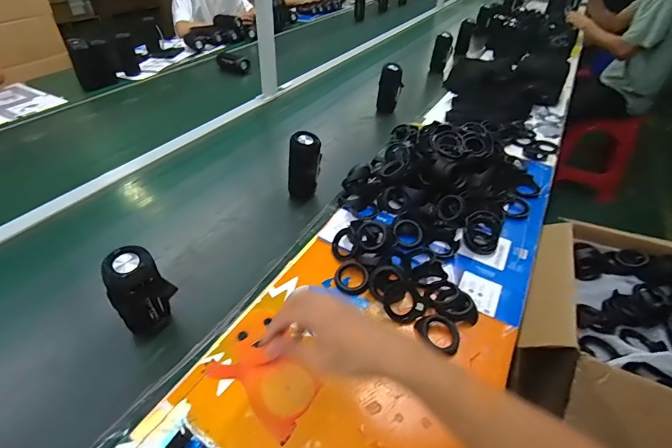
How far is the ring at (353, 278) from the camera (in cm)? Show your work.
Edge pixels: (351, 260), (351, 295)
Actual size ≈ 6.1 cm
Size in the image = 295 - 260 = 35 px
Focal length ≈ 370 px
Distance = focal length * actual size / size in the image = 370 * 6.1 / 35 = 64.5 cm
